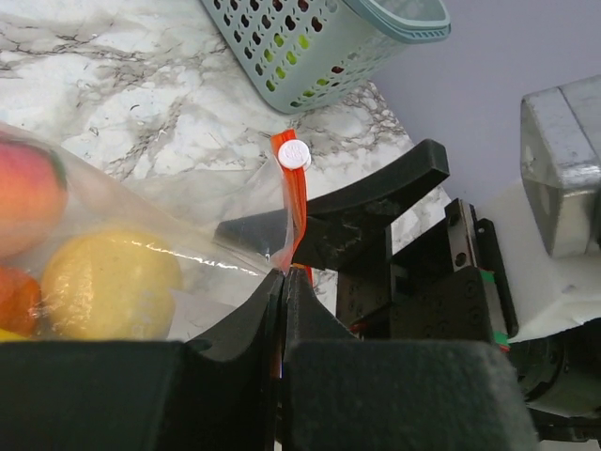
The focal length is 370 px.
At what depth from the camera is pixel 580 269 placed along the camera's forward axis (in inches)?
4.41

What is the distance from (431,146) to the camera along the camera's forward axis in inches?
6.22

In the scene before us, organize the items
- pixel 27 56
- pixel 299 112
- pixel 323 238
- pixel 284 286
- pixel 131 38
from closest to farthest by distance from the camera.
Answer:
pixel 284 286 < pixel 323 238 < pixel 27 56 < pixel 131 38 < pixel 299 112

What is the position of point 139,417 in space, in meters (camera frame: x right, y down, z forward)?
(-0.013, 0.015, 0.029)

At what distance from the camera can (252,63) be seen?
0.41 meters

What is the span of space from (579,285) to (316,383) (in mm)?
116

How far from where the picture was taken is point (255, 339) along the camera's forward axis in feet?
0.26

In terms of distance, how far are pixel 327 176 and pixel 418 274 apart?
0.30 metres

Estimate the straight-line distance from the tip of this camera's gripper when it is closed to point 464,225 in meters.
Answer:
0.08

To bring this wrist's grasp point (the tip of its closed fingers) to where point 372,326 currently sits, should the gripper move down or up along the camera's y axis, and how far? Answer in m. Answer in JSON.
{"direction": "down", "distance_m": 0.030}

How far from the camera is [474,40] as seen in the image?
0.53 meters

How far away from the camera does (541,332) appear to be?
0.423 feet

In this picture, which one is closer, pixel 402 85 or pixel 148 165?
pixel 148 165

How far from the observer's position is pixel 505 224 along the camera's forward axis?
0.459 feet

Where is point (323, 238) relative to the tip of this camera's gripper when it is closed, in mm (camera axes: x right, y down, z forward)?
(17, -14, 42)

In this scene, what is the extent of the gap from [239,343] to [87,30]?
37.7 centimetres

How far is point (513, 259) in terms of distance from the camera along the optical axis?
132mm

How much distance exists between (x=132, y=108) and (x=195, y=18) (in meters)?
0.17

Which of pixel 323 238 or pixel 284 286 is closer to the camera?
pixel 284 286

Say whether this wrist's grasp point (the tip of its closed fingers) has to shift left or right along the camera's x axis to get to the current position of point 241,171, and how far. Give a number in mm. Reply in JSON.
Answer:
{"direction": "left", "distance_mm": 56}

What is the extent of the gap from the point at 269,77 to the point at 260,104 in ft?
0.12

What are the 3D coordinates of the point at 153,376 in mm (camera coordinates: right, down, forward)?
(-13, 12, 31)

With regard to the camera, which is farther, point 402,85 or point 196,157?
point 402,85

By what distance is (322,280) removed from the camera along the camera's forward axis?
1.283 ft

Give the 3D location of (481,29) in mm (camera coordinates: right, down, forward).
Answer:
(255, -289, 523)

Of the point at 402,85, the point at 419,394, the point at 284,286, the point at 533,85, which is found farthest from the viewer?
the point at 402,85

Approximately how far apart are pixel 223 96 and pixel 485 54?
0.39 meters
